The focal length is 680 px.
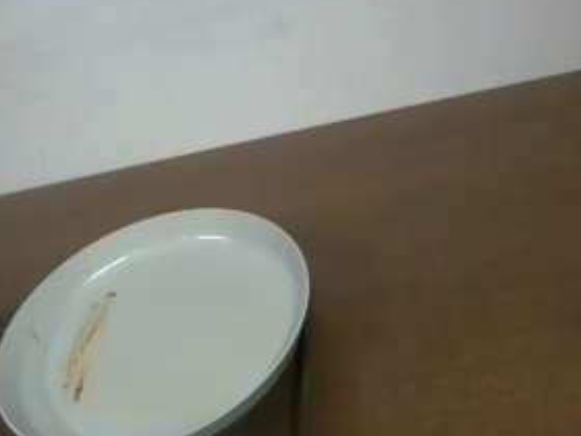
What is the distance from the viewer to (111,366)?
38.2 cm

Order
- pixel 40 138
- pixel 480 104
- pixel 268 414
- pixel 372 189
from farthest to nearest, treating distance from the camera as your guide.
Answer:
pixel 40 138 → pixel 480 104 → pixel 372 189 → pixel 268 414

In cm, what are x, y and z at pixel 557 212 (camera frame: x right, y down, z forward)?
(15.9, -0.3, 41.6)

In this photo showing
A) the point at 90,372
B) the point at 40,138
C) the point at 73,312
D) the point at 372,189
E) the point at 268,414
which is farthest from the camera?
the point at 40,138

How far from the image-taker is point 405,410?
0.32 m

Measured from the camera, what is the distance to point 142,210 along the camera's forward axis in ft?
1.85

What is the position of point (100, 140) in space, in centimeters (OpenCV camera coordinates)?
(-18.5, -7.5, 64.1)

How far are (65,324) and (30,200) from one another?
0.910ft

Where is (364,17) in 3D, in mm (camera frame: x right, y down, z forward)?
(61, -168, 567)

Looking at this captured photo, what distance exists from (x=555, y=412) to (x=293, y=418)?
11.6cm

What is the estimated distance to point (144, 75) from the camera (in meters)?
0.60

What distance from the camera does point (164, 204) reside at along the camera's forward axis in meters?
0.56

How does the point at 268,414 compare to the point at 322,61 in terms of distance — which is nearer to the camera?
the point at 268,414

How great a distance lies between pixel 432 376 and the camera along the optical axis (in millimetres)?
329

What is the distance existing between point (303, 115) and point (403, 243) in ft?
0.74

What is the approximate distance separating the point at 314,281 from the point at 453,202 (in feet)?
0.36

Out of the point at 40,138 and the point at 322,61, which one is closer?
the point at 322,61

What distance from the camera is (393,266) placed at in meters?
0.41

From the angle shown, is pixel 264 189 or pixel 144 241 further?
pixel 264 189

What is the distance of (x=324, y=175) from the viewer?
53.2 centimetres

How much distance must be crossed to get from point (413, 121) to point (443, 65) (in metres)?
0.06

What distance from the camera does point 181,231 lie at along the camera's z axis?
451mm

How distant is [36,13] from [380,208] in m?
0.35
